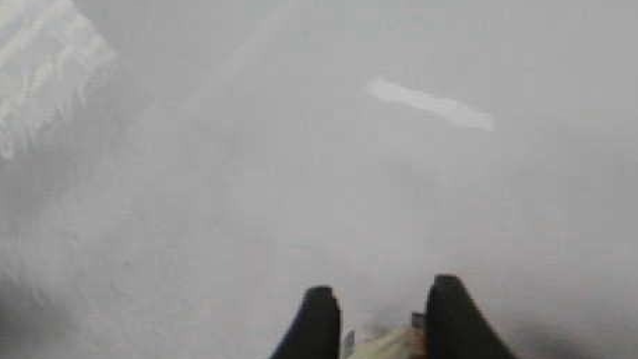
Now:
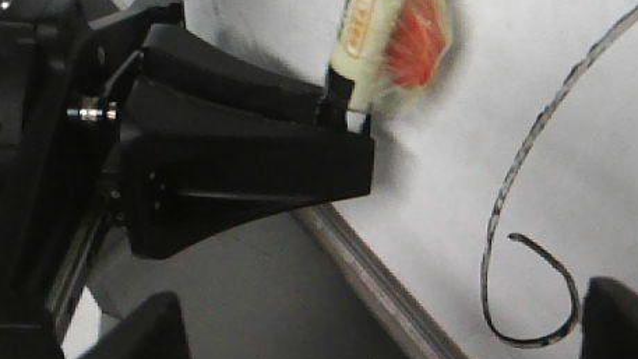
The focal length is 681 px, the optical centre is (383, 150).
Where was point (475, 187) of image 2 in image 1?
out of view
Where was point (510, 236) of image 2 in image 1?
out of view
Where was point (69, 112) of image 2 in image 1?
moved
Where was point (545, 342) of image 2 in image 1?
out of view
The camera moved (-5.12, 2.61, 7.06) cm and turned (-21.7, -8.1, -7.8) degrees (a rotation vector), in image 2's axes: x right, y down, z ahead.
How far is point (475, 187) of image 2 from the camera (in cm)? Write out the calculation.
Same point in image 1: out of view, so can't triangulate
Estimated depth ~ 21.6 cm
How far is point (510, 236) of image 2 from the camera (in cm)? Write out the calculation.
Same point in image 1: out of view, so can't triangulate
Estimated depth ~ 20.8 cm
